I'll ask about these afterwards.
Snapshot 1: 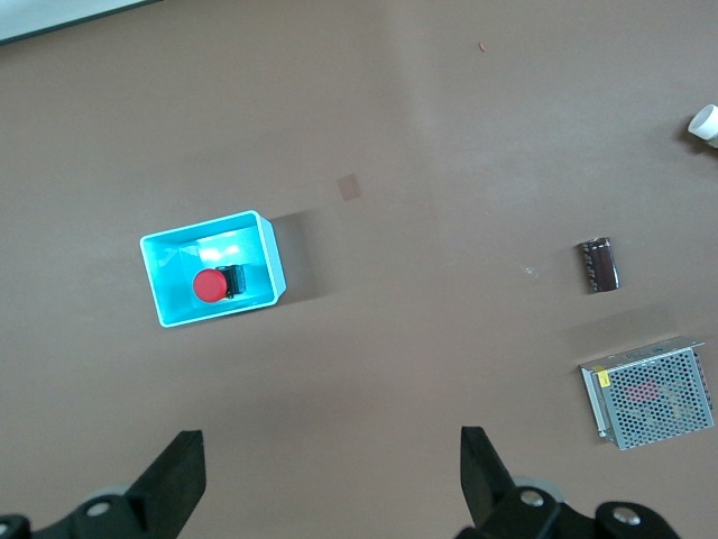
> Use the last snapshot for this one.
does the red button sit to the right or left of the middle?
Left
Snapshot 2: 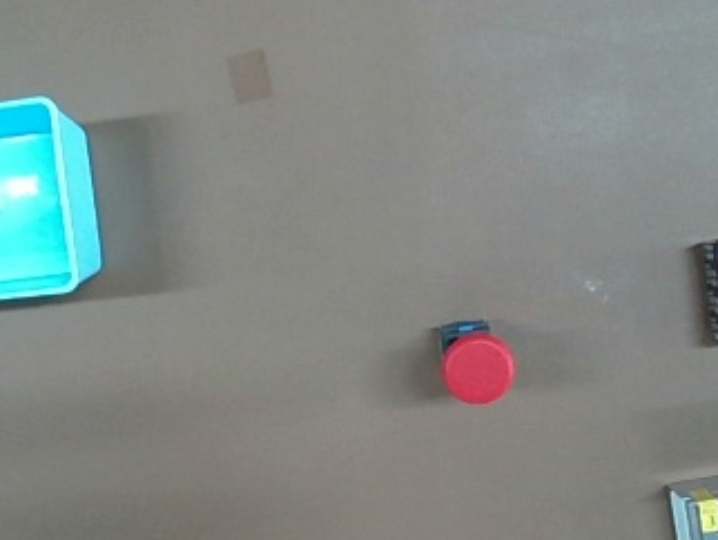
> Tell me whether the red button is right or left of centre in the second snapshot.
Right
